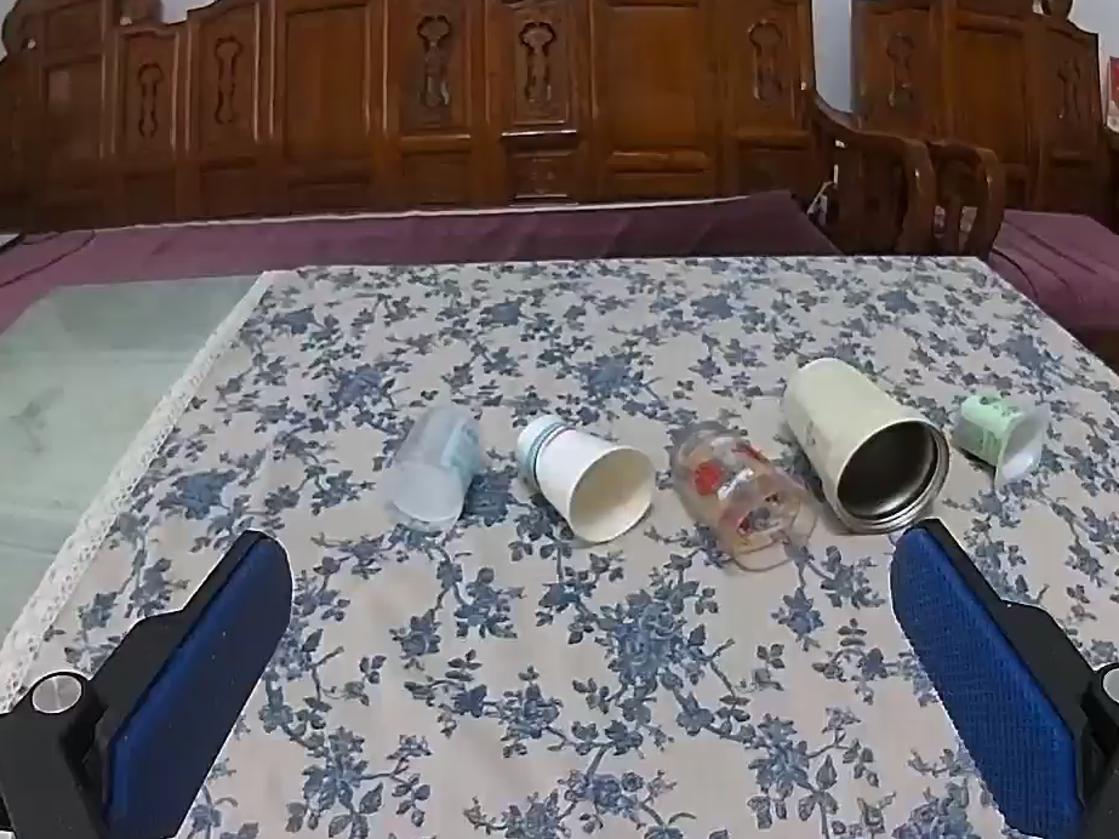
Ignore everything else; how wide is the white paper cup at 592,480? Answer: 5.6 cm.
From the camera, how far is the blue floral cloth at 524,775? Answer: 32.7 cm.
Between the blue floral cloth at 524,775 and the white paper cup at 592,480, what's the distance? Answer: 19.8 cm.
The length of the white paper cup at 592,480 is what? Answer: 9.8 cm.
